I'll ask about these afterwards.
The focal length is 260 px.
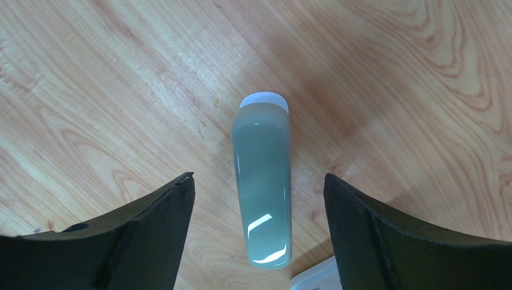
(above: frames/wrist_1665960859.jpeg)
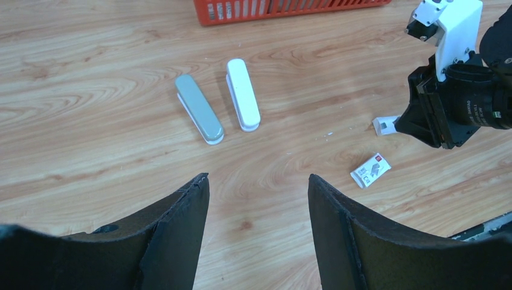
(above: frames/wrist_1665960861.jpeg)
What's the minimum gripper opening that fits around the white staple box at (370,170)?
3.1 cm
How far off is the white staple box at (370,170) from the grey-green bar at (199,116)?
26.8 cm
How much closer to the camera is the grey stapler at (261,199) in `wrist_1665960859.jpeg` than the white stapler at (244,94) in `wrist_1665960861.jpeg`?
24.7 cm
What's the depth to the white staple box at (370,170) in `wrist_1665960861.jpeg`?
39.9 cm
